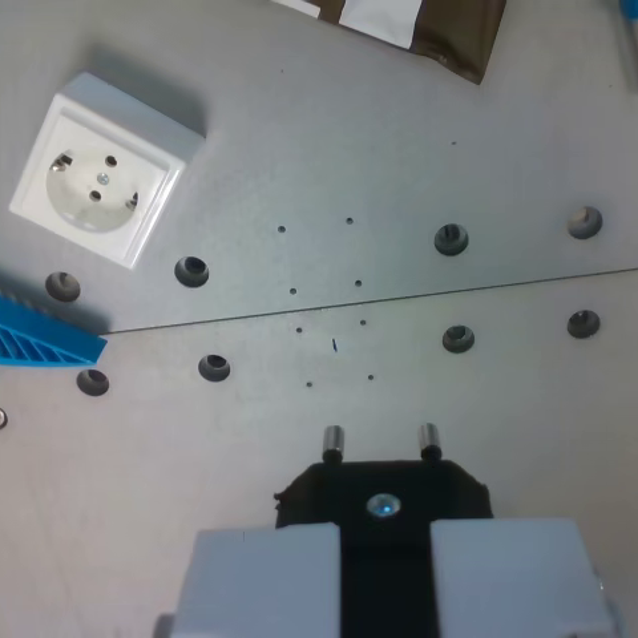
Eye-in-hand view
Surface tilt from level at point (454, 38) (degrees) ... 11
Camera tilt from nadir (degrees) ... 26
